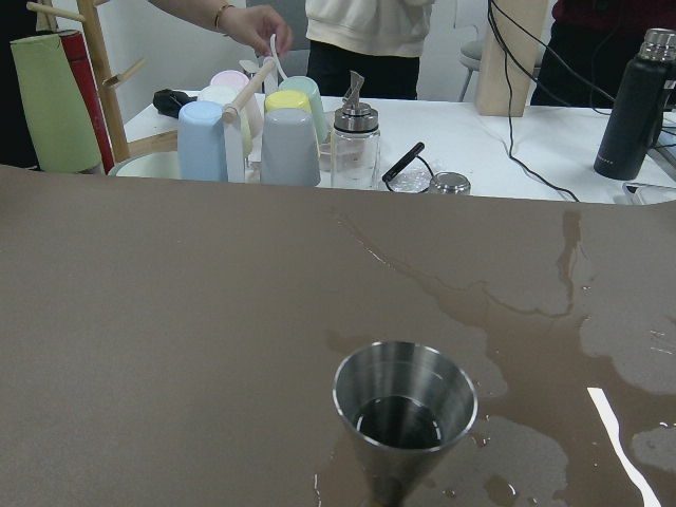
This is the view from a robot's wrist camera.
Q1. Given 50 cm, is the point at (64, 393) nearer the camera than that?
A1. yep

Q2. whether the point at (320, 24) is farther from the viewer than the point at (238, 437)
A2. yep

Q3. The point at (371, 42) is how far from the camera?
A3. 128 cm

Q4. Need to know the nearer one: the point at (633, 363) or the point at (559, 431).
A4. the point at (559, 431)

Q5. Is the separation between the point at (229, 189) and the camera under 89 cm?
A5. yep

